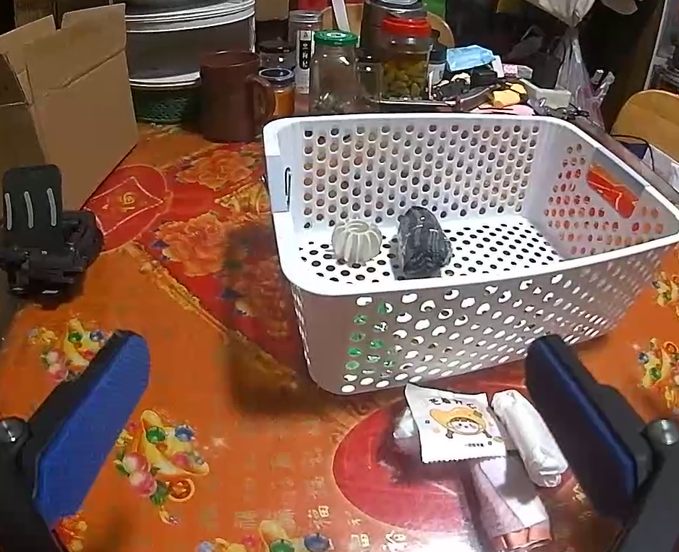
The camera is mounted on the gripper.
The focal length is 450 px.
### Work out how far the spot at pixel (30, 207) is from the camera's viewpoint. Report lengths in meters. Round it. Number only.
0.32

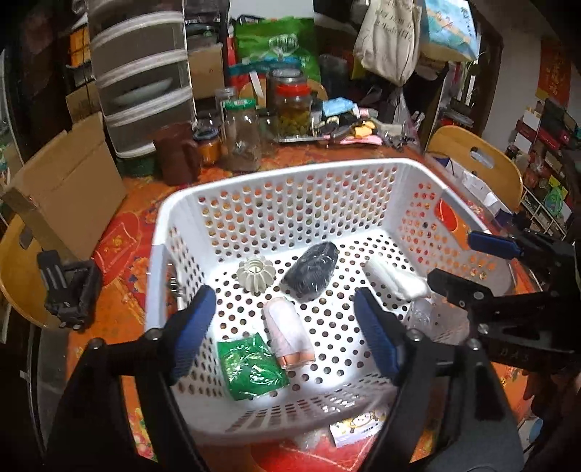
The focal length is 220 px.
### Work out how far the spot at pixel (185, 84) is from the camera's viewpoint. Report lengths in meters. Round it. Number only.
0.41

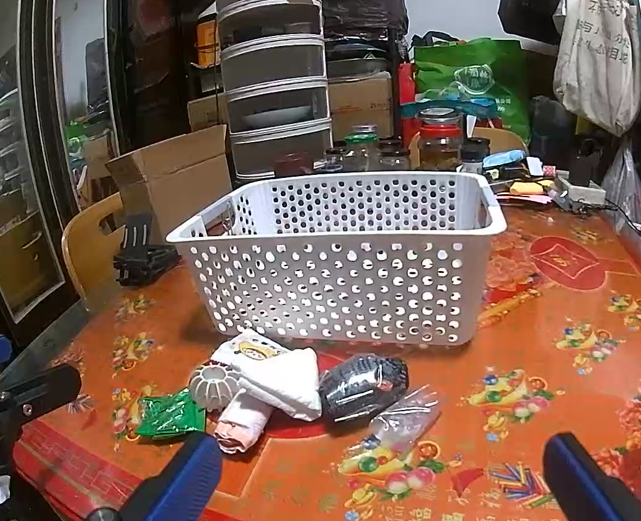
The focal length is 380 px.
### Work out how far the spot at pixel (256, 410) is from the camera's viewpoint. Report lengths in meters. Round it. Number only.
0.26

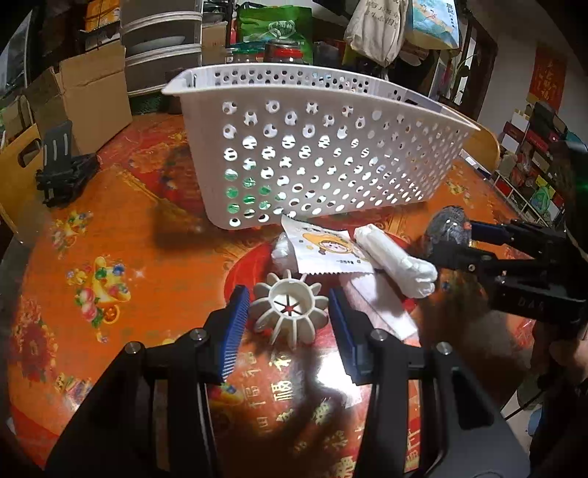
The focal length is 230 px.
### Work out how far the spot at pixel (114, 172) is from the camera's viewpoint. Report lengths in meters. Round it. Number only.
0.25

